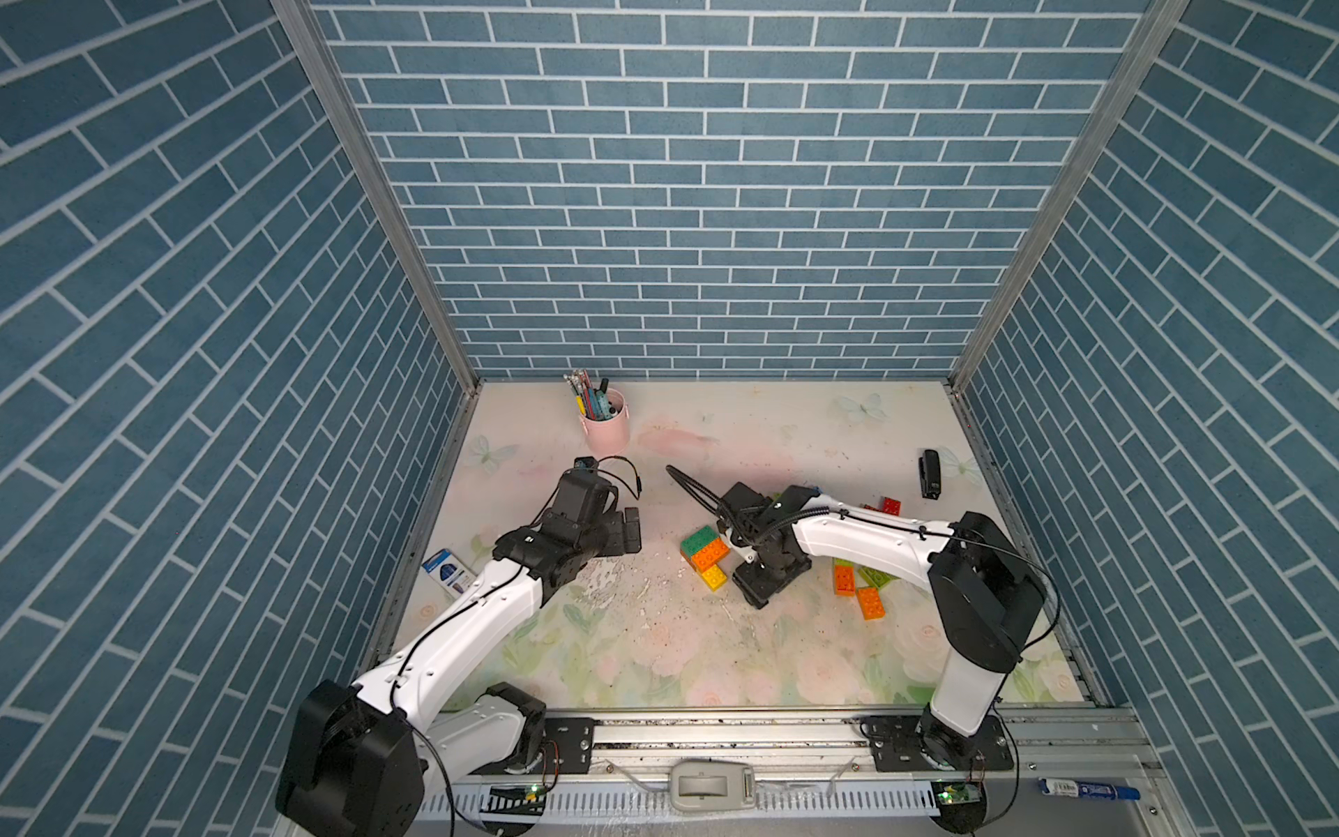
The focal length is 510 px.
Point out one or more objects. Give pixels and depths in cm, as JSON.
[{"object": "blue white card box", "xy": [434, 561], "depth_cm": 92.3}, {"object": "grey handheld device", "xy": [696, 787], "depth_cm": 69.9}, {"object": "black small box", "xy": [927, 467], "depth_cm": 104.4}, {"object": "orange lego brick", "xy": [844, 580], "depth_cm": 90.8}, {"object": "orange lego brick", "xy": [872, 606], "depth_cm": 87.3}]
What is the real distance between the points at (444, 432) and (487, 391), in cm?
13.7
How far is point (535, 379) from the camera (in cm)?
125.6
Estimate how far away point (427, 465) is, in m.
1.08
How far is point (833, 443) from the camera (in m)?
1.12
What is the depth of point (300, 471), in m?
0.73
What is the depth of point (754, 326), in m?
1.15
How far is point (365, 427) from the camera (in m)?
0.88
